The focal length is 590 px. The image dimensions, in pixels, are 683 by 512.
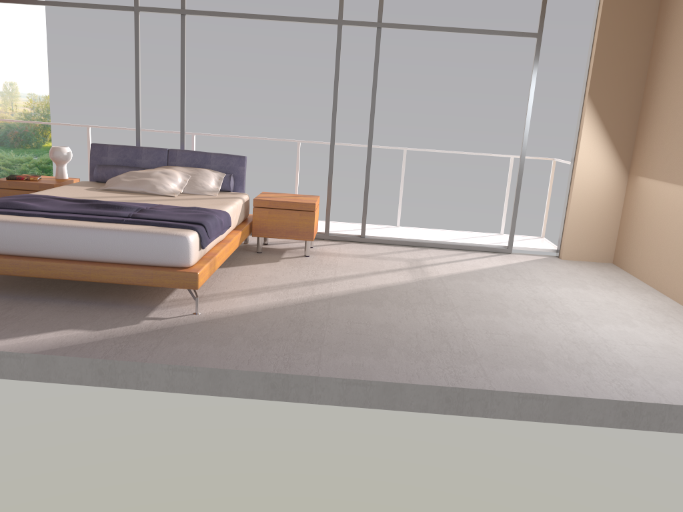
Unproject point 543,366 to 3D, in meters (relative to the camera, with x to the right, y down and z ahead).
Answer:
(1.27, 0.70, 3.72)

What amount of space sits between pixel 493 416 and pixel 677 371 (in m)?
1.37

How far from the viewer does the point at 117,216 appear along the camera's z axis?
4455mm

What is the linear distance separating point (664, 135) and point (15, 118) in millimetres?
23816

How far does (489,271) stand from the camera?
601cm

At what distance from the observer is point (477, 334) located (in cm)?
420

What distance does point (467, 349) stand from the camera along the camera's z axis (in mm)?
3919

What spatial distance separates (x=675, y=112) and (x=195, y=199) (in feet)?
15.2

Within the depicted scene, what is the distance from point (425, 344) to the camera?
13.0 feet

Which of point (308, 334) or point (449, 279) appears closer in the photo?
point (308, 334)

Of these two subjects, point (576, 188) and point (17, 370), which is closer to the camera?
point (17, 370)

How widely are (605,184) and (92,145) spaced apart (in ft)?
18.4

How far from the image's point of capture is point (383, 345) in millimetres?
3888

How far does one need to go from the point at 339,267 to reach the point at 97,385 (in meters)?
2.80

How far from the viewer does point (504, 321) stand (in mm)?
4512

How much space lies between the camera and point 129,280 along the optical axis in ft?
13.7

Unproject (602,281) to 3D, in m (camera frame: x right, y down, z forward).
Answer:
(2.62, 0.25, 5.93)

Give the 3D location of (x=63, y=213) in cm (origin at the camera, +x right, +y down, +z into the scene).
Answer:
(-211, -33, 449)

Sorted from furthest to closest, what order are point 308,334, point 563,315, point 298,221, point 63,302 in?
1. point 298,221
2. point 563,315
3. point 63,302
4. point 308,334

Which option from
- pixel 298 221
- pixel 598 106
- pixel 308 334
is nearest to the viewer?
pixel 308 334

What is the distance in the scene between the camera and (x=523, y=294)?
17.3 ft

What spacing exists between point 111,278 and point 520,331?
117 inches
